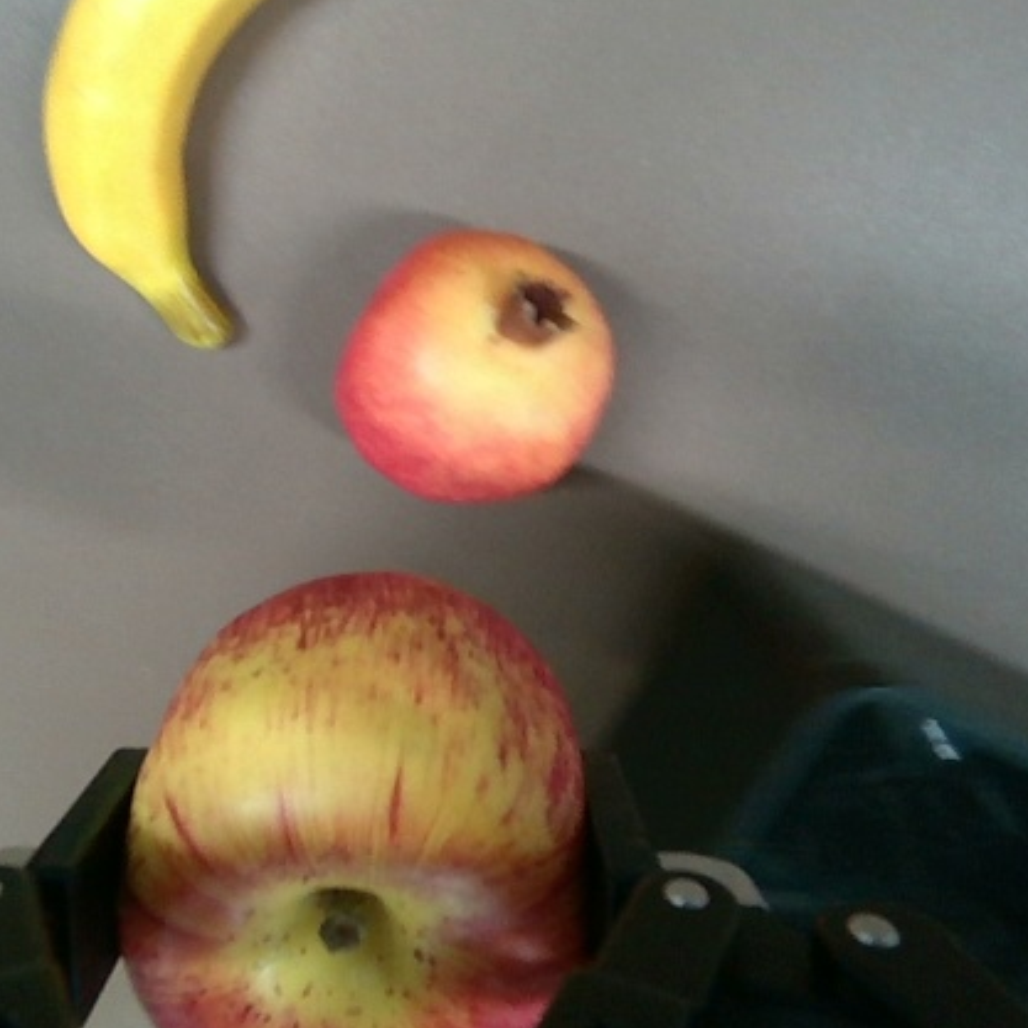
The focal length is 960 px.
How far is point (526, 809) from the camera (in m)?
0.121
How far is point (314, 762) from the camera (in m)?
0.118
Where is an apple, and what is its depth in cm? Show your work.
Position in the image: (356, 809)
Endpoints: (131, 807), (583, 807)
Size in the image = 583 - 131 = 452 px
Physical size ≈ 6.0 cm
Depth = focal length · physical size / size in the image = 960 · 6.0 / 452 = 12.7 cm
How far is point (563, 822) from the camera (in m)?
0.124
